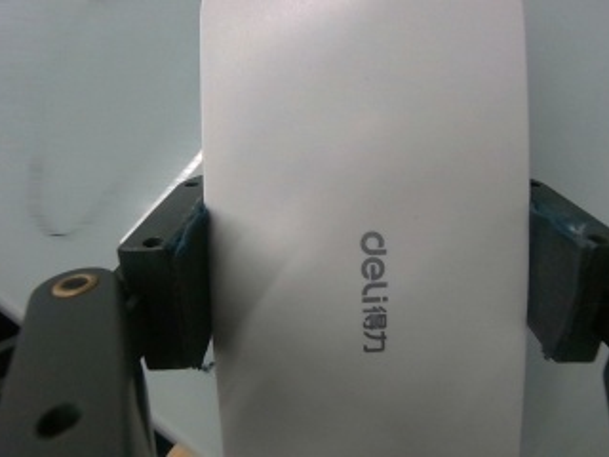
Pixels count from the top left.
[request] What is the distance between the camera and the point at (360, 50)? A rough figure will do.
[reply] ~9 centimeters
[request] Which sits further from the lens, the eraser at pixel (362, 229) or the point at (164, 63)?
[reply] the point at (164, 63)
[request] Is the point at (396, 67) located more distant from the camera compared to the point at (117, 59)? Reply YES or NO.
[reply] NO
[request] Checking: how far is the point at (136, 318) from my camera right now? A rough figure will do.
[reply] ~8 centimeters
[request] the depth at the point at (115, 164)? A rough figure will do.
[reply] ~21 centimeters
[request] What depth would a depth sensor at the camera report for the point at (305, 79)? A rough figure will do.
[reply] ~9 centimeters
